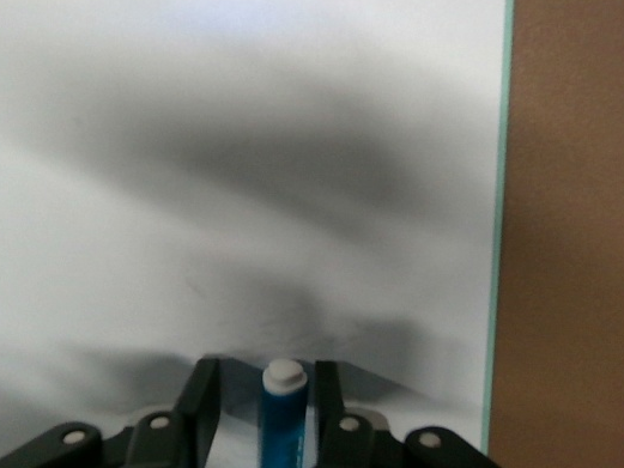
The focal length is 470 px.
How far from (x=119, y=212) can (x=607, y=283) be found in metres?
0.16

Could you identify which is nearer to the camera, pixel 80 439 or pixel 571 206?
pixel 80 439

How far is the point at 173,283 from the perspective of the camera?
152 mm

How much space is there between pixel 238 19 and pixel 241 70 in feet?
0.04

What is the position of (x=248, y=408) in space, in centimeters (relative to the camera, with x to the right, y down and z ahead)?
(-2.3, 6.3, 16.7)

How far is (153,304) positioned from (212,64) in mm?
80

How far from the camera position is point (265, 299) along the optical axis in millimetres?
154

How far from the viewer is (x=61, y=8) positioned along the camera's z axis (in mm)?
128

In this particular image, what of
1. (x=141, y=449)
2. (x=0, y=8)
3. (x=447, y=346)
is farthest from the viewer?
(x=447, y=346)

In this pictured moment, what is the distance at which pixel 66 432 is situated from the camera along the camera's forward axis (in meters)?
0.11

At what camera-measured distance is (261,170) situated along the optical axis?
14.1cm

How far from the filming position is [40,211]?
0.15 meters

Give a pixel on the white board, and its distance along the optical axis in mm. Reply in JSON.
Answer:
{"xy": [213, 111], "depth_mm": 136}

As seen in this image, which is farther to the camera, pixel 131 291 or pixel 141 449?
pixel 131 291

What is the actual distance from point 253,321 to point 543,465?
121mm

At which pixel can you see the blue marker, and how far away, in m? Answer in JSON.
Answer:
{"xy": [280, 435], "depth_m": 0.150}

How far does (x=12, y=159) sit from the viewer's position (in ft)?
0.46

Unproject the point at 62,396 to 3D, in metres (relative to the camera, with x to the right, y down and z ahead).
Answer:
(-0.091, 0.059, 0.166)

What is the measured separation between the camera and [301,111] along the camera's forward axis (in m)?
0.14
